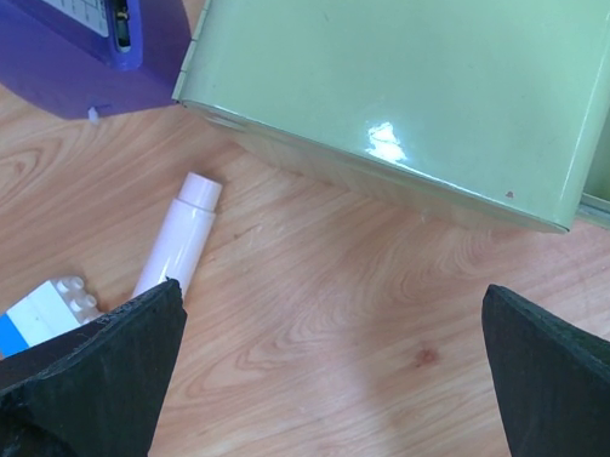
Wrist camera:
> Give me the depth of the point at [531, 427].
4.3 inches
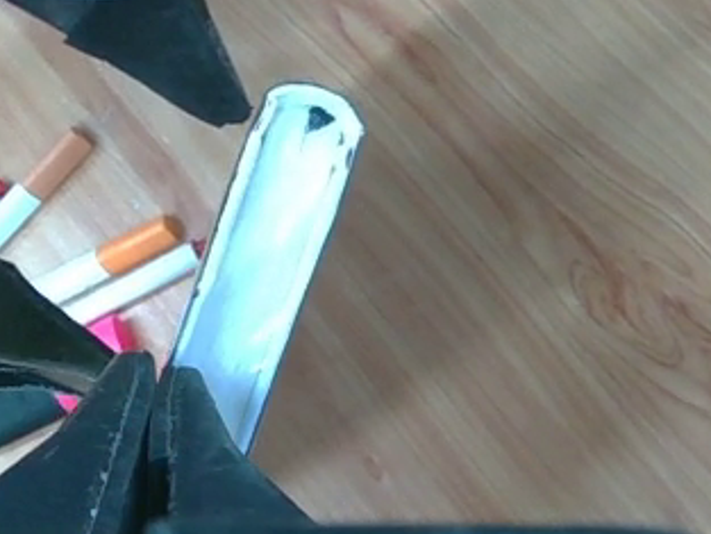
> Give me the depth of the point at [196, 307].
5.6 inches
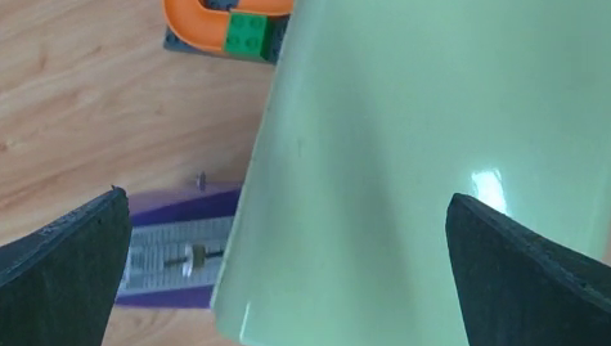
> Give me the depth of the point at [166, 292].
11.9 inches
